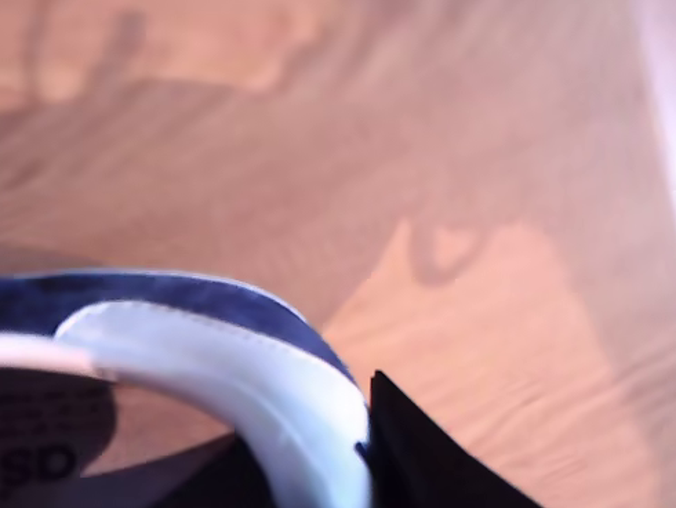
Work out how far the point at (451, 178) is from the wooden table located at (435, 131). Roughly 0.019 m.
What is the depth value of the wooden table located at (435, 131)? The camera is 0.237 m from the wooden table located at (435, 131).
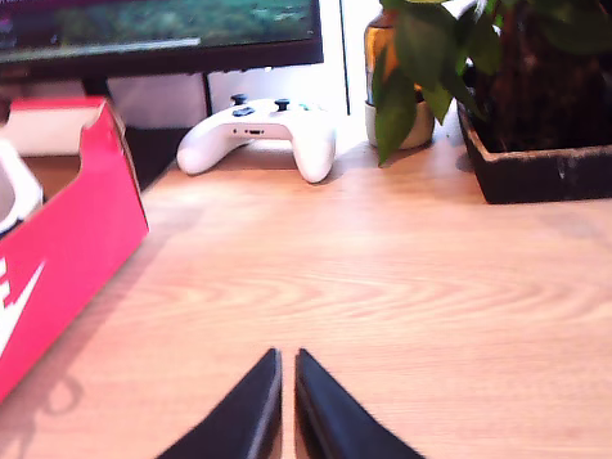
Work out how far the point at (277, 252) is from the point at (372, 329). Roughly 0.109 m.
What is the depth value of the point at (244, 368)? The camera is 0.327 m from the point at (244, 368).
